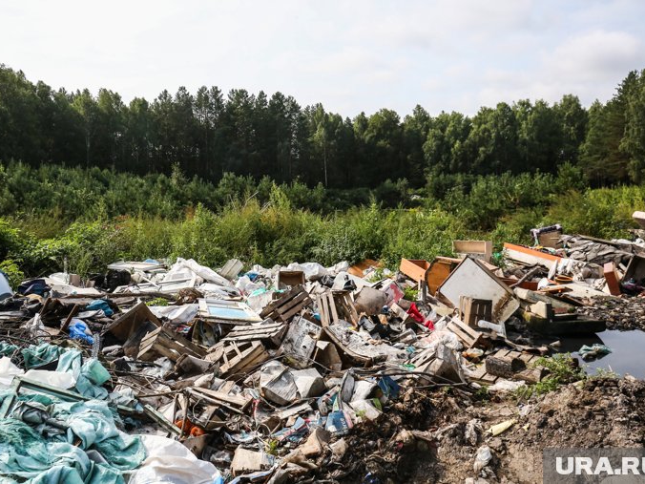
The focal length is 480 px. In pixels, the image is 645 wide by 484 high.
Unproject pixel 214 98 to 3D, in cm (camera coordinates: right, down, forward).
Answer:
(-832, -1098, 3635)

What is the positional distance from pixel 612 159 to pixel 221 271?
3406 centimetres

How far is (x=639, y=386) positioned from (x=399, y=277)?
5507 mm

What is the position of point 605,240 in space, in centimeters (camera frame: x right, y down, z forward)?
(814, -6, 1394)

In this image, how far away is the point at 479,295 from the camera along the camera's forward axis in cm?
784

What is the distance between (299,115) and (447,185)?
46.2ft

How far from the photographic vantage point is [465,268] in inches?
311

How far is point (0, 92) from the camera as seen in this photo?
27.1m

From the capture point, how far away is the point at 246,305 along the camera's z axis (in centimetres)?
738

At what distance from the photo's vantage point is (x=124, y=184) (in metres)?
21.0

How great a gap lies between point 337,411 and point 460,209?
1781cm

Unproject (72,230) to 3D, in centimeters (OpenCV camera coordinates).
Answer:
(-606, -28, 1141)

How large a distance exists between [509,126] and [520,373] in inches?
1555

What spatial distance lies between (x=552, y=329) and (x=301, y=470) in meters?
5.85

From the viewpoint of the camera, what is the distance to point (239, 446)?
4158mm

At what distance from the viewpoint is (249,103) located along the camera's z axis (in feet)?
121

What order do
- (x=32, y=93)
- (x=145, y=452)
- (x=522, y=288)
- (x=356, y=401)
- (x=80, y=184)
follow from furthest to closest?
(x=32, y=93) > (x=80, y=184) > (x=522, y=288) > (x=356, y=401) > (x=145, y=452)

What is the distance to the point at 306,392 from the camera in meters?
4.81

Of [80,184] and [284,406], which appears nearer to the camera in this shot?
[284,406]

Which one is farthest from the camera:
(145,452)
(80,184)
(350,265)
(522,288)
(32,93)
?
(32,93)

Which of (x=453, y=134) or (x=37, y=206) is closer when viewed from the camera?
(x=37, y=206)

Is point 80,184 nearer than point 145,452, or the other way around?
point 145,452

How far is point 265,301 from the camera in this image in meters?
7.68
